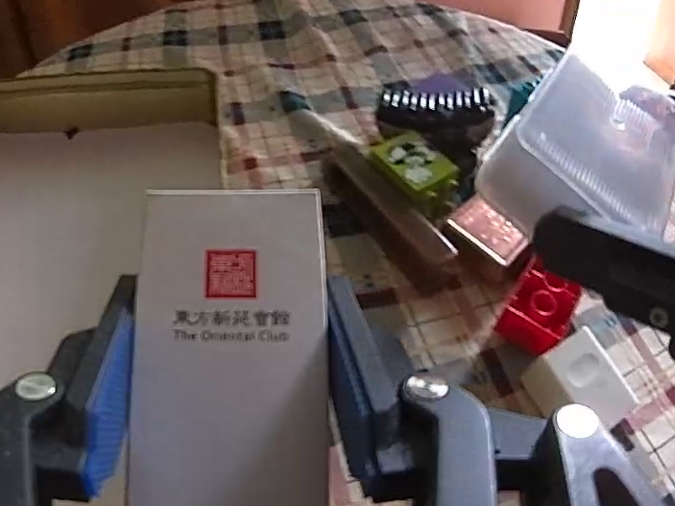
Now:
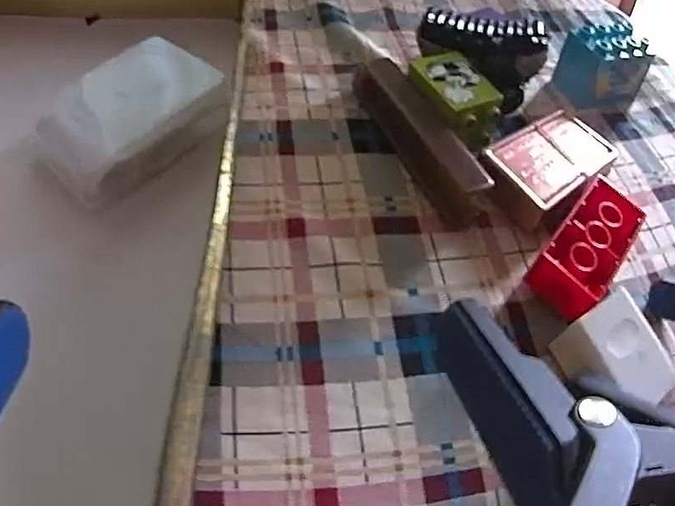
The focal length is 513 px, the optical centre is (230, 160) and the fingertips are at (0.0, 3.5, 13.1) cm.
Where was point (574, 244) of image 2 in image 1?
[534, 292]
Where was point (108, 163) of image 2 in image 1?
[113, 279]
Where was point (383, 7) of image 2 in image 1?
[339, 87]
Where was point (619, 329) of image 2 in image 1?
[579, 362]
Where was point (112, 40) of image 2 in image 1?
[94, 151]
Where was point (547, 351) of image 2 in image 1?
[521, 386]
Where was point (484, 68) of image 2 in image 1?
[439, 142]
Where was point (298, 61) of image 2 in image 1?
[268, 154]
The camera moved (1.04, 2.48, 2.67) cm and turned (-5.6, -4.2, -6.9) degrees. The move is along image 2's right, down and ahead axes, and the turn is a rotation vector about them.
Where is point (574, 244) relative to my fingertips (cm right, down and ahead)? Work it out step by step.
In image 1: (534, 292)
Lens distortion: too large to triangulate
Depth by eye ≈ 16.2 cm
Right of the camera ≈ 13.1 cm
Down from the camera ≈ 3.2 cm
From the fingertips = (right, down, depth) - fingertips = (13.1, 3.2, 16.2) - (0.0, 3.5, 13.1) = (13.1, -0.3, 3.1) cm
Between the fingers? no
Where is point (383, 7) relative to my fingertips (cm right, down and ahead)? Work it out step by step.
In image 1: (339, 87)
Lens distortion: too large to triangulate
Depth by eye ≈ 31.8 cm
Right of the camera ≈ 10.1 cm
Down from the camera ≈ -10.1 cm
From the fingertips = (right, down, depth) - fingertips = (10.1, -10.1, 31.8) - (0.0, 3.5, 13.1) = (10.1, -13.6, 18.7) cm
Between the fingers? no
